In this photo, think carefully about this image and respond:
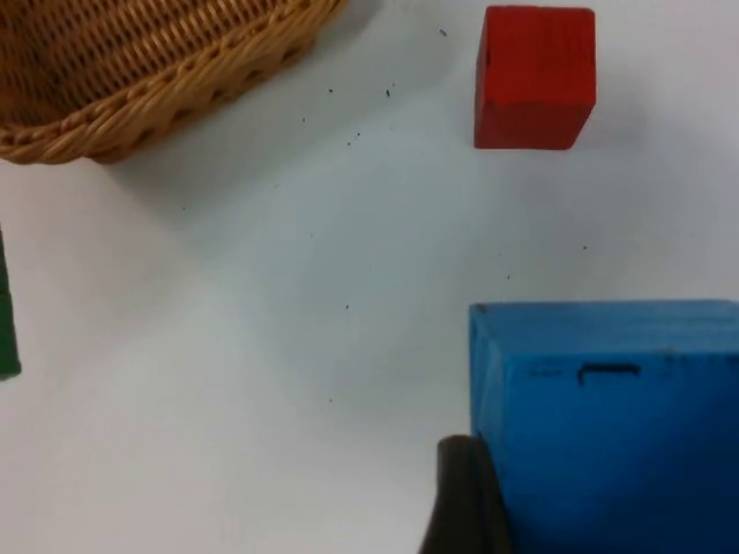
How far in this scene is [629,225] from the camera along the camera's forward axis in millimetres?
348

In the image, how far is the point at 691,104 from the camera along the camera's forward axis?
14.22 inches

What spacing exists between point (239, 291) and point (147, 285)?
4.7 centimetres

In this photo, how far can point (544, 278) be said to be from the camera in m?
0.34

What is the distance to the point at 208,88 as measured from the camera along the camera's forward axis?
1.093ft

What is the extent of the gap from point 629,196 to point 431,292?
0.360 ft

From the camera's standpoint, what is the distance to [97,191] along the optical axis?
36.7 centimetres

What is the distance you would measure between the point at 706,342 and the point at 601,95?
294 millimetres

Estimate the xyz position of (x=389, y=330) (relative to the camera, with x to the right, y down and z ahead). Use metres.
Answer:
(0.011, 0.016, 0.343)

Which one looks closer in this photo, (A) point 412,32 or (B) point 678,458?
(B) point 678,458

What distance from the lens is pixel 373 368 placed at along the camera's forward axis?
33.9 cm

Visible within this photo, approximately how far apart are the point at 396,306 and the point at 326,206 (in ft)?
0.21

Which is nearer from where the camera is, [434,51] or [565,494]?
[565,494]

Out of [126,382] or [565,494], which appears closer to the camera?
[565,494]

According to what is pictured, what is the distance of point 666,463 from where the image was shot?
9.7 centimetres

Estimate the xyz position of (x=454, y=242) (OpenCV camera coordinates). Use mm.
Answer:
(43, -27, 351)

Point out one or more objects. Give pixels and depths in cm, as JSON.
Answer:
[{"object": "red cube", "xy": [534, 77], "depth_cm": 31.4}, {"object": "blue cube", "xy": [606, 417], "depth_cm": 9.6}]

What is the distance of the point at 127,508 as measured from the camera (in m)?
0.33
